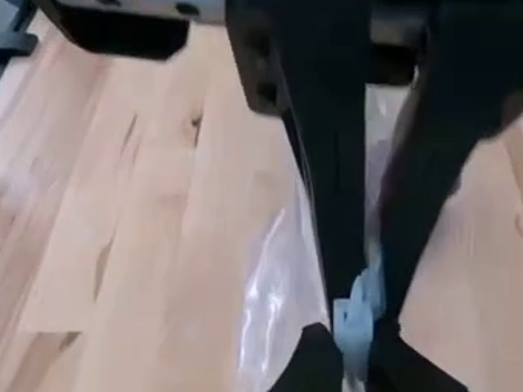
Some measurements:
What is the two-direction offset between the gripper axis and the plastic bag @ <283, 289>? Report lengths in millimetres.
Left 22 mm / down 46 mm.

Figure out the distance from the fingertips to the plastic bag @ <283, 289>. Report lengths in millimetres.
155 mm.

